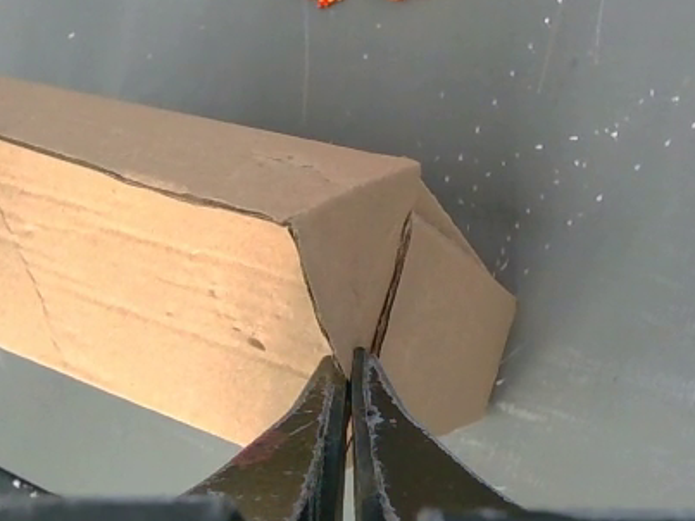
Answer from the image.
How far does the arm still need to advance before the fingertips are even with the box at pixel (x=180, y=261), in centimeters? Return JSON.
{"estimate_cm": 3.2}

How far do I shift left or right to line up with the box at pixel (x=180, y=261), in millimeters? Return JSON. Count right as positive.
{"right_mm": -44}

